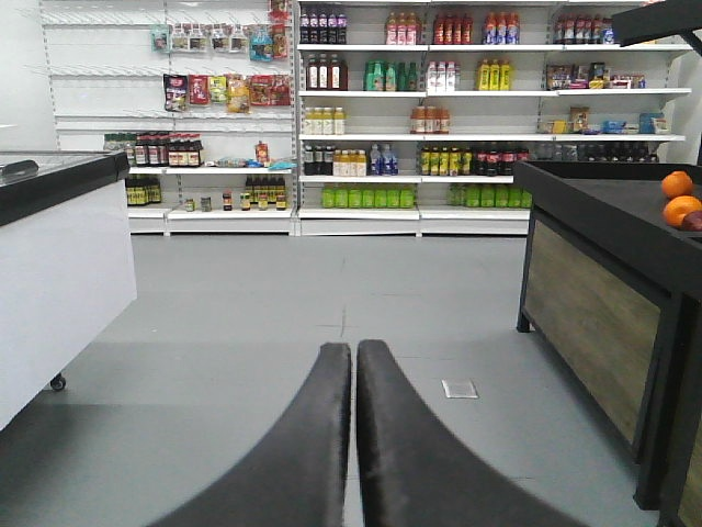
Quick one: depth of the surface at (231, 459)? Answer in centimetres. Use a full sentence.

Measured from the camera, the surface at (231, 459) is 158.6 cm away.

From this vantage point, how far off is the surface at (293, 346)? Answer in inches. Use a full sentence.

From the lens, the surface at (293, 346) is about 89.2 in away.

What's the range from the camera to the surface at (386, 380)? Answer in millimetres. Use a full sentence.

The distance from the camera to the surface at (386, 380) is 98 mm.

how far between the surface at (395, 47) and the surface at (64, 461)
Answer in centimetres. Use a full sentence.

The segment joining the surface at (395, 47) and the surface at (64, 461) has a length of 310.9 cm.

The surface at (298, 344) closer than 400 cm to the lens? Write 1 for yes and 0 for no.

1

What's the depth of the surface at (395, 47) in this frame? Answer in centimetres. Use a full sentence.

The depth of the surface at (395, 47) is 370.3 cm.

